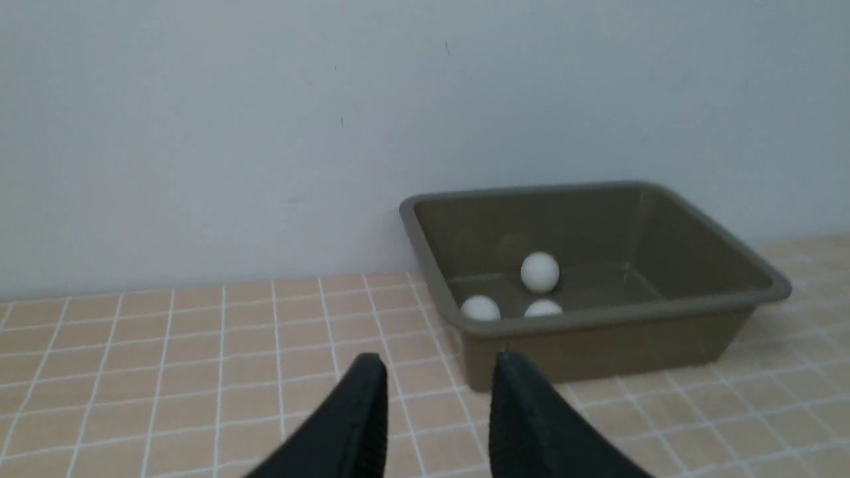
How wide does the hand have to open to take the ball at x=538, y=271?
0.040 meters.
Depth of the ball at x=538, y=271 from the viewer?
0.625 meters.
